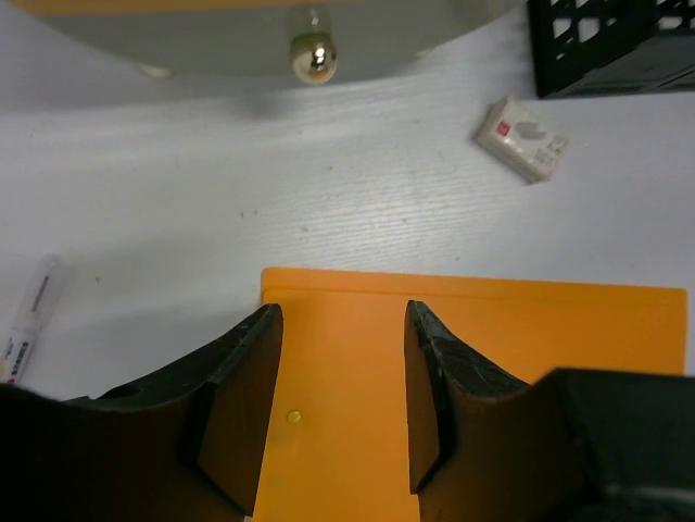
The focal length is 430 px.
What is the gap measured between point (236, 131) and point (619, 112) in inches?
10.50

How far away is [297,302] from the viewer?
0.255 m

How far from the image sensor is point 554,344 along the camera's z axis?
292 mm

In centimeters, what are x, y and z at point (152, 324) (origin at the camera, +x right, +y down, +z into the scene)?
(-11.3, 3.3, 24.1)

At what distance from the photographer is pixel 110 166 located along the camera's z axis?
0.770 feet

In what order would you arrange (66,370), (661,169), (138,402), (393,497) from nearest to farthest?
1. (138,402)
2. (66,370)
3. (393,497)
4. (661,169)

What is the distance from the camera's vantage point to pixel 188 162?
9.57 inches

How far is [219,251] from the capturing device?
9.74 inches

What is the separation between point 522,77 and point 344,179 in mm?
143

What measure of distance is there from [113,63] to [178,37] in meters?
0.092

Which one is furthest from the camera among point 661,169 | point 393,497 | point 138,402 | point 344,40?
point 661,169

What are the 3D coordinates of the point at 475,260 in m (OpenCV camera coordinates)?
(0.082, -0.004, 0.280)

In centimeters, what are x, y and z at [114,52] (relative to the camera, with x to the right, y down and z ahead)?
(-9.8, -8.9, 17.4)

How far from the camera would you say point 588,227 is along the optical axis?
0.297 m

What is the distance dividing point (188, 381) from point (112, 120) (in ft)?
0.700

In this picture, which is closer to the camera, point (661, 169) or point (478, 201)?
point (478, 201)

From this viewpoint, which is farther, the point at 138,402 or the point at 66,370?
the point at 66,370

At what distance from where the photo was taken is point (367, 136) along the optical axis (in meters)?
0.264

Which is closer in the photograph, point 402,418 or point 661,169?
point 402,418

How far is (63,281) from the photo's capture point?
0.230 meters

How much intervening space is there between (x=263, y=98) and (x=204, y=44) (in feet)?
0.242

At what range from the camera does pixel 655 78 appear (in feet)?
0.889

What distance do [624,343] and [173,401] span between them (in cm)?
33.2
